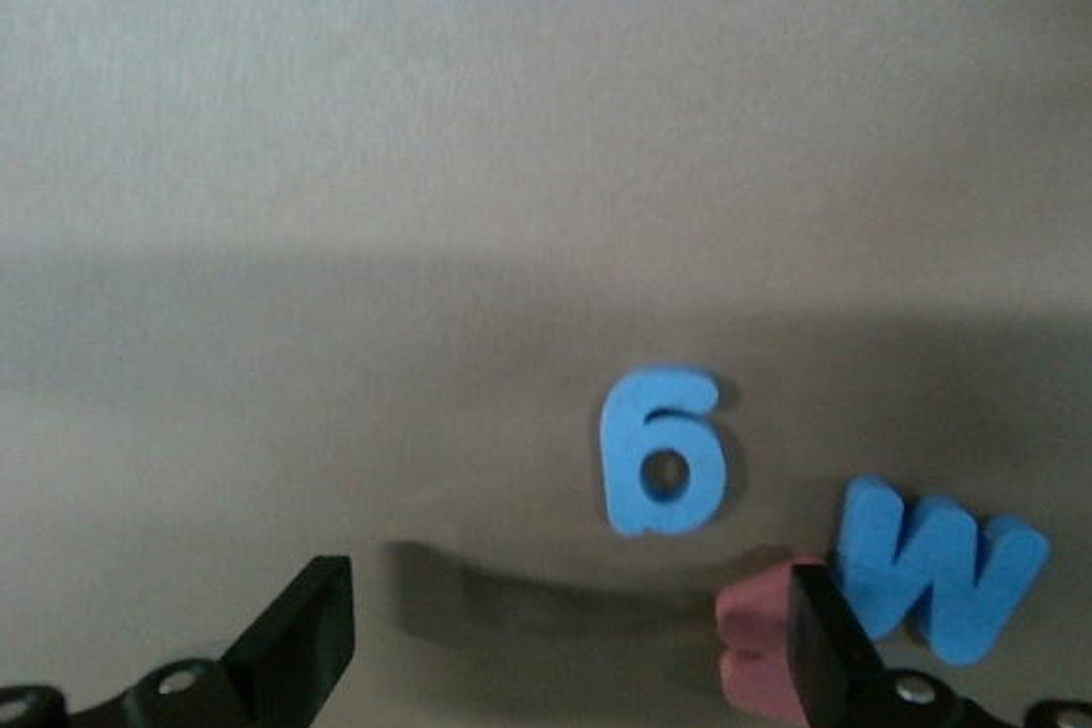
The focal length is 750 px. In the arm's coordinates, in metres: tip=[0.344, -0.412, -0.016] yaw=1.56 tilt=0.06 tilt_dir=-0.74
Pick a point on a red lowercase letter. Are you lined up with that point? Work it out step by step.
Red lowercase letter: pixel (757, 640)
Going straight down, the gripper lands at: (572, 599)
Offset right in the image ≈ 0.039 m
Offset up in the image ≈ -0.003 m
Image right, in the arm's axes = (cos(yaw), sin(yaw)) = (cos(1.56), sin(1.56)) = (0.011, 1.000)
Image up, in the arm's axes = (-sin(yaw), cos(yaw)) = (-1.000, 0.011)
Move = offset right × image right + offset up × image up = 0.039 × (0.011, 1.000) + (-0.003) × (-1.000, 0.011) = (0.003, 0.039) m
Goal = tip + move = (0.344, -0.412) + (0.003, 0.039) = (0.347, -0.373) m
Length of the move = √(0.003² + 0.039²) = 0.039 m
Lined up (within 0.02 m)? 0.039 ≥ 0.02, so no
